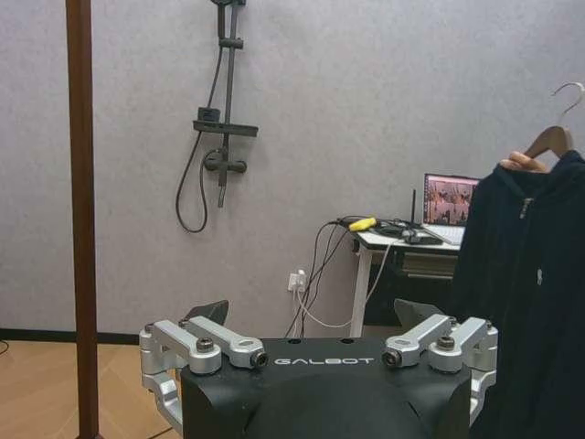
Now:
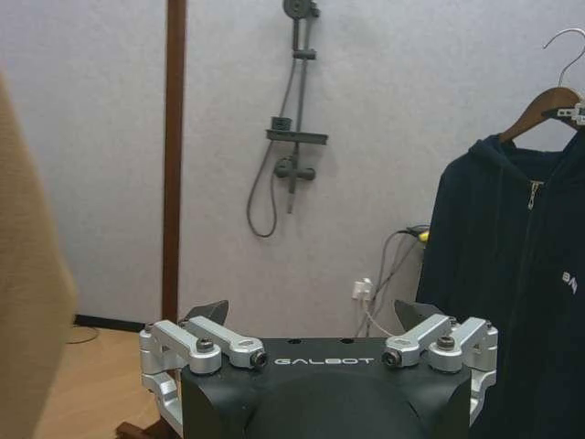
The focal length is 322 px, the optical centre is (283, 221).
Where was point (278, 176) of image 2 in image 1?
[207, 168]
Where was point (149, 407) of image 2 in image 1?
[68, 423]
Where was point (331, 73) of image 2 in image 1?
[259, 63]
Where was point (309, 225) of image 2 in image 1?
[241, 219]
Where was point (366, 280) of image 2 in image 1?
[301, 271]
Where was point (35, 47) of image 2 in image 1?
out of view
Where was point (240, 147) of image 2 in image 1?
[166, 139]
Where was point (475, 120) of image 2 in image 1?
[399, 114]
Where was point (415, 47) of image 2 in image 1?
[341, 40]
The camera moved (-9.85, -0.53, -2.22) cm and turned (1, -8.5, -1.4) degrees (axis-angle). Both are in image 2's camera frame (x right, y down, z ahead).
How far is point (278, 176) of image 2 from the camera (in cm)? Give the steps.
Same point in image 1: (207, 168)
Lens distortion: small
Without the rotation = (207, 168) rotated by (-1, 8.5, 1.4) degrees = (257, 174)
Parallax in x = 257 - 278 = -21 px
Pixels from centre = 257 - 283 = -26 px
Depth = (focal length · move right - pixels from centre · move ahead) / parallax = (322 · (-9.85) - (-26) · (-2.22)) / (-21) = (-3171.7 - 57.72) / (-21) = -3229.42 / (-21) = 153.8 cm
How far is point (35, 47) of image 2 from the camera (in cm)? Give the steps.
Same point in image 1: out of view, so can't triangulate
Depth by eye ≈ 157.6 cm
